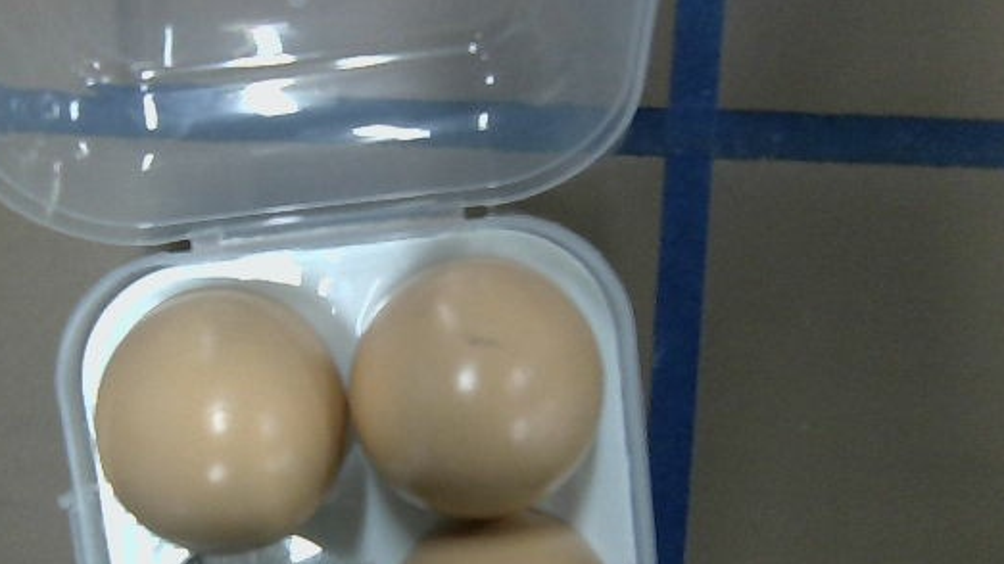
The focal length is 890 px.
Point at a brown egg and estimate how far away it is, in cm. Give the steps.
Location: (221, 409)
Opposite edges: (220, 286), (220, 549)
Apparent size = 549 - 286 = 263 px
True size: about 4.3 cm
Distance = focal length * true size / apparent size = 890 * 4.3 / 263 = 14.6 cm
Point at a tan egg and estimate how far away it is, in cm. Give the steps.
Location: (477, 373)
Opposite edges: (386, 480), (566, 299)
Apparent size = sqrt((566 - 386)^2 + (480 - 299)^2) = 255 px
True size: about 4.1 cm
Distance = focal length * true size / apparent size = 890 * 4.1 / 255 = 14.3 cm
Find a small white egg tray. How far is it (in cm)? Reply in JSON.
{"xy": [336, 277], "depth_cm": 15.6}
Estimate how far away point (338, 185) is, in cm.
18.3
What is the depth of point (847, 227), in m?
0.187
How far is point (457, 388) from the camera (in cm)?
13.2
